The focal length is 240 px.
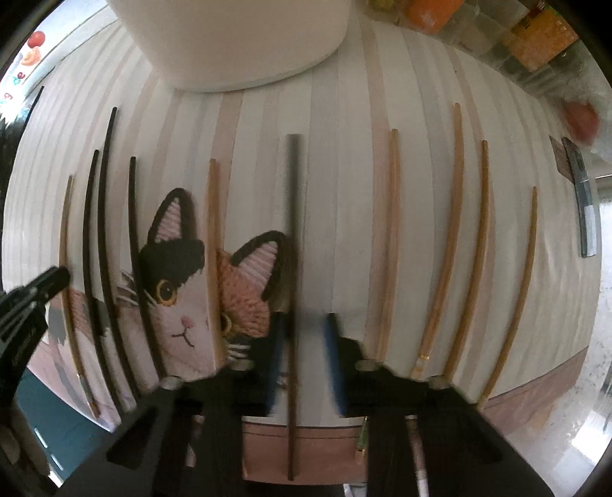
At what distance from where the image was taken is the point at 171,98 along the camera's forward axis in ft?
0.399

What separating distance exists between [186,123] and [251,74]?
5.3 centimetres

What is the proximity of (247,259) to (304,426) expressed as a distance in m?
0.117

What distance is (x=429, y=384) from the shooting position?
6.7 centimetres

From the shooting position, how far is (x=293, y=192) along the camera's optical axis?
0.415ft

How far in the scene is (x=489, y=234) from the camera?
0.130 m

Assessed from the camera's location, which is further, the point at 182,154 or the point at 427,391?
the point at 182,154

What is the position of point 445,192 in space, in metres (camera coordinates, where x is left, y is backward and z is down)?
(-0.089, -0.128, -0.043)

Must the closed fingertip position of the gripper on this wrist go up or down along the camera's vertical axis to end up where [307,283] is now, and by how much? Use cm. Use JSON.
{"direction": "up", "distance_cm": 2.4}

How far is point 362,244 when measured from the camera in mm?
128

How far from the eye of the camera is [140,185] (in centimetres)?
12.4

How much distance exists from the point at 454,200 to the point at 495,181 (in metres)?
0.051

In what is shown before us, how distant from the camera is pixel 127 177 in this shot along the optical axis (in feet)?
0.405

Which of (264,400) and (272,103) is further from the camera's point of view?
(272,103)

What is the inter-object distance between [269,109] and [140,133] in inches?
3.85

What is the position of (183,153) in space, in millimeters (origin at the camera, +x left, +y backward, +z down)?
(77, -124, -67)

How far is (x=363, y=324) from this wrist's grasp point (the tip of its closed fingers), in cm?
3.2

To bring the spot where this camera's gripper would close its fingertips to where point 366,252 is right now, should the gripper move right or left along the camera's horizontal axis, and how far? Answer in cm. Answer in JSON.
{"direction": "right", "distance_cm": 3.3}

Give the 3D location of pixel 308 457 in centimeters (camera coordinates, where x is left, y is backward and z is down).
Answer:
(-0.2, -13.1, 14.8)

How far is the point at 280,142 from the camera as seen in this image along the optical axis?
0.125 metres

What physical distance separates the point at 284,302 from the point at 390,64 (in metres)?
0.187

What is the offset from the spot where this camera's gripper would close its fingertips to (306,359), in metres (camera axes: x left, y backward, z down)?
(0.001, 0.000, 0.021)

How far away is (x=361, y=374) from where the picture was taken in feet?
0.248

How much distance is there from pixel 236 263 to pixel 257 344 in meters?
0.051

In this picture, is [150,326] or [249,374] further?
[150,326]
